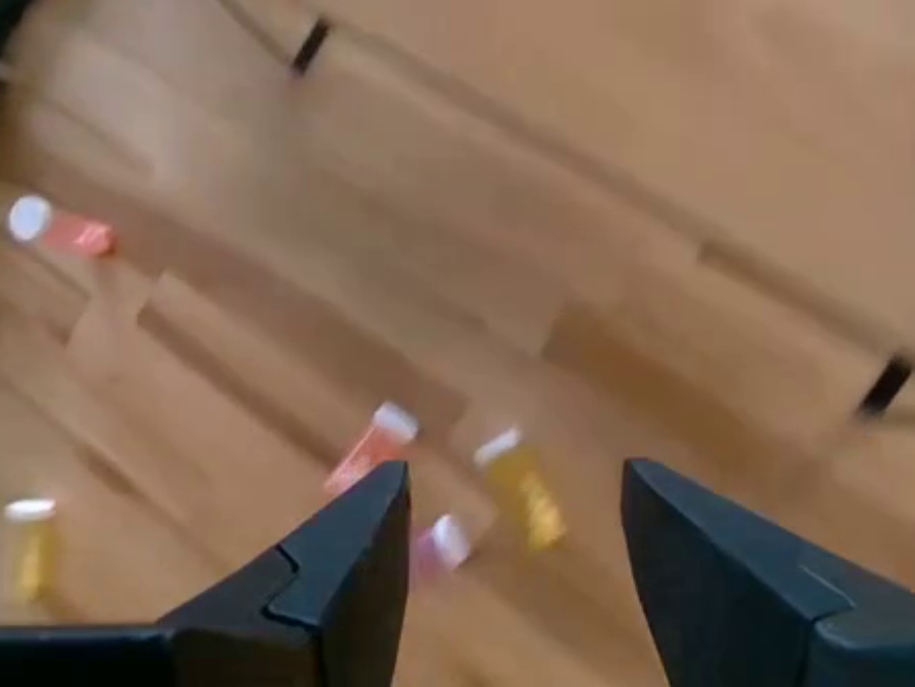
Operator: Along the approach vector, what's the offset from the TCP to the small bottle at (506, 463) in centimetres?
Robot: 24.9 centimeters.
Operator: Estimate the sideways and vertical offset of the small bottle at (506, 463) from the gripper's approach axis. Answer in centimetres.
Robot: Right 1.3 centimeters, down 13.1 centimeters.
